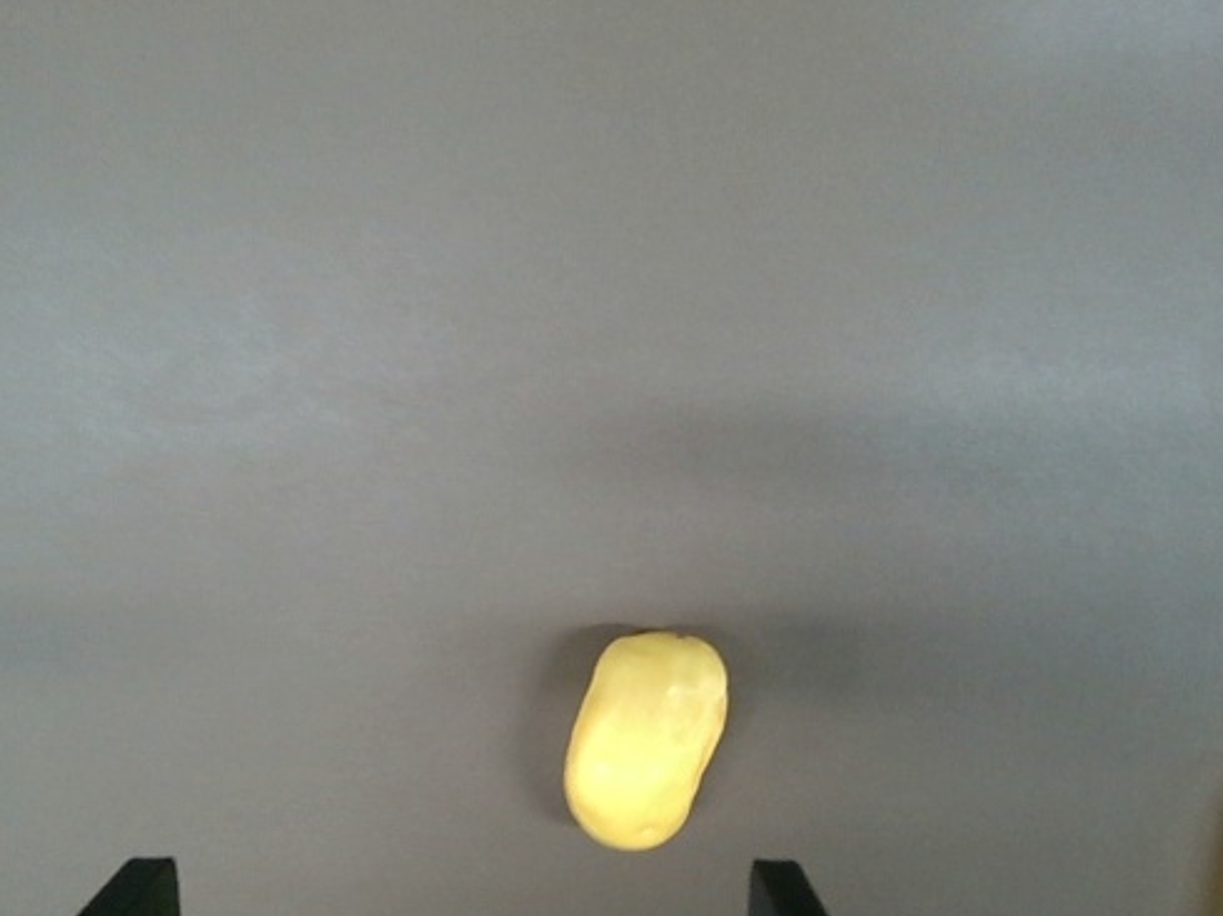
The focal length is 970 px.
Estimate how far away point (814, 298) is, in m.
0.393
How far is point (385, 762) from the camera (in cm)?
42.2
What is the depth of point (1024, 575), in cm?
40.7
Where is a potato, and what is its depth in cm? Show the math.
Location: (647, 742)
Edge pixels: (607, 847), (681, 635)
Size in the image = sqrt((681 - 607)^2 + (847 - 635)^2) = 225 px
True size ≈ 9.1 cm
Depth = focal length * true size / size in the image = 970 * 9.1 / 225 = 39.2 cm
